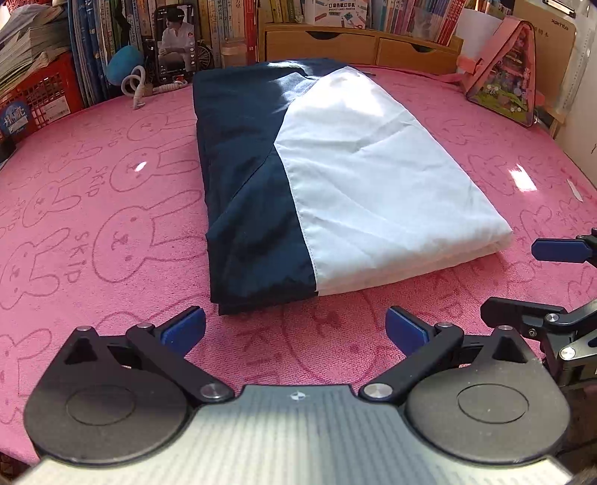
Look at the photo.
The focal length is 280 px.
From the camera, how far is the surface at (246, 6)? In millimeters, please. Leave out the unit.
375
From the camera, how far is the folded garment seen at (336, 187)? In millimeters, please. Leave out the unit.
177
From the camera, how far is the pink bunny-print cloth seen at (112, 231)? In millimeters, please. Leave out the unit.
200
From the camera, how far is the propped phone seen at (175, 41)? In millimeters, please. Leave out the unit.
371
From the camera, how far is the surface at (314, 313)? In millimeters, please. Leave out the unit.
168
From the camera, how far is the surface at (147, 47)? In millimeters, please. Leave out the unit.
372
